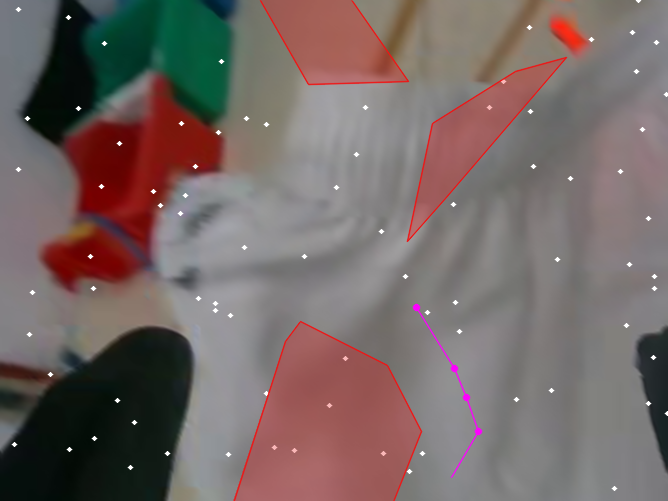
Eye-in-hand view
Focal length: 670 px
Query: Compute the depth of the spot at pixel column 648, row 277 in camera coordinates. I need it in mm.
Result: 276
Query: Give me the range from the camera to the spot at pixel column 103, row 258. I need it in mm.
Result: 555
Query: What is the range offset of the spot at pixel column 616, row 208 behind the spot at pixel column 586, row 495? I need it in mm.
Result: 40
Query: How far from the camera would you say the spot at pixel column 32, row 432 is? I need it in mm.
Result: 68
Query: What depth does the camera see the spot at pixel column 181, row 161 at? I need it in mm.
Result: 532
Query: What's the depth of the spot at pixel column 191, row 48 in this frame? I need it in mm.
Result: 583
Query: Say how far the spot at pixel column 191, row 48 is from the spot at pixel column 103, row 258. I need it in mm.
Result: 194
